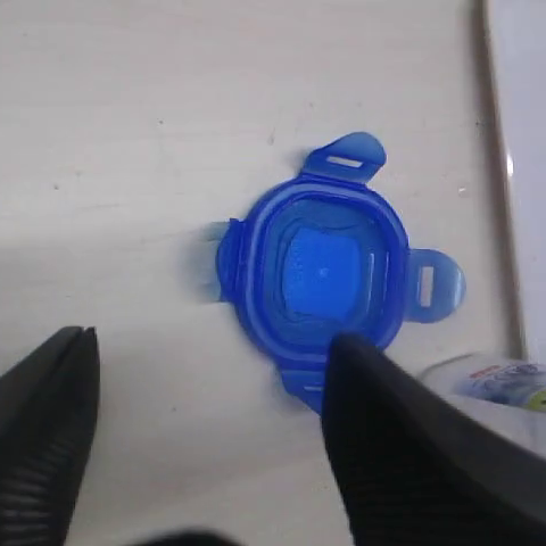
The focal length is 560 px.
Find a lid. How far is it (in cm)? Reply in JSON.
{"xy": [323, 280], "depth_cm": 24.3}
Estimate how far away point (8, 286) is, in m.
0.20
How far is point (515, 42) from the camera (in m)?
0.29
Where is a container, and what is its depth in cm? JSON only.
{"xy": [521, 387], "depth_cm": 21.6}
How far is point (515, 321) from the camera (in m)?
0.28
